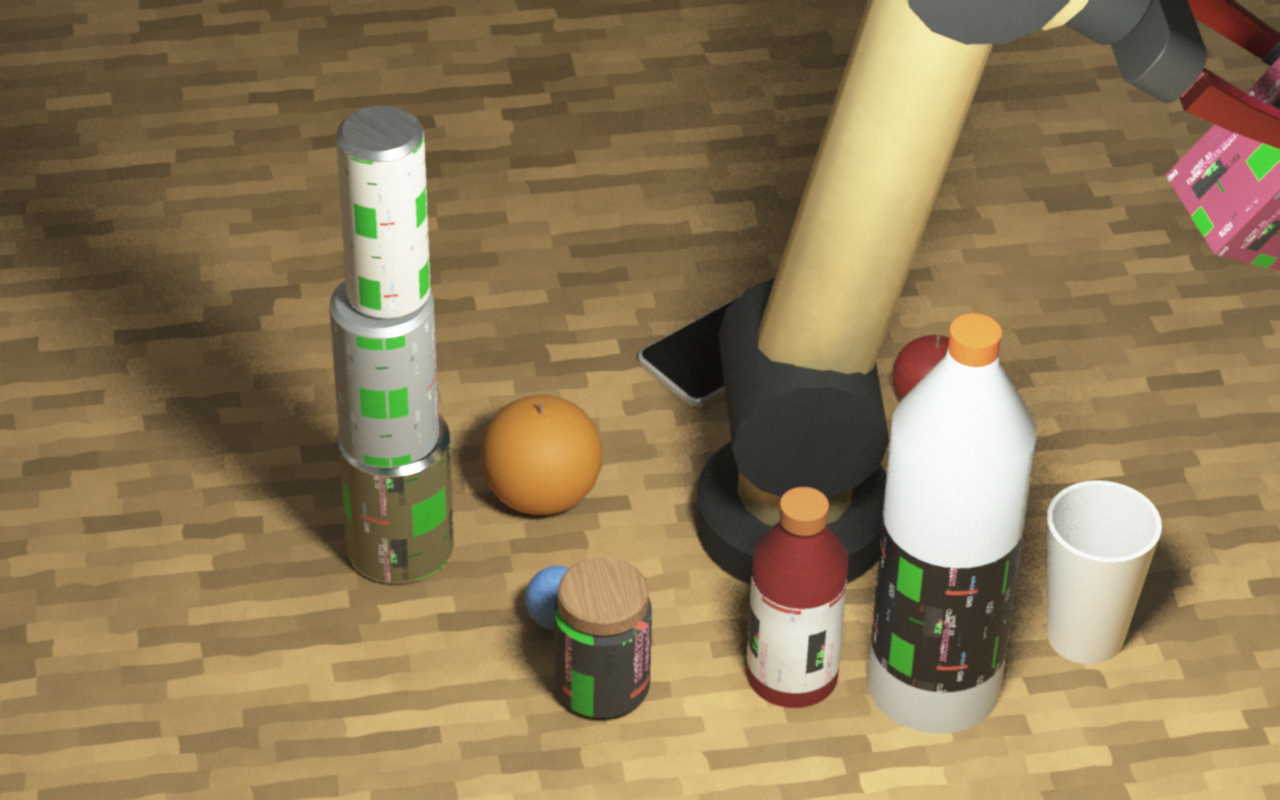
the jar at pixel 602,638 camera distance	2.0 m
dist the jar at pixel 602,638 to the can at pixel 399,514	0.2 m
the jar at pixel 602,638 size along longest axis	0.1 m
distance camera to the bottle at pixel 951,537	1.9 m
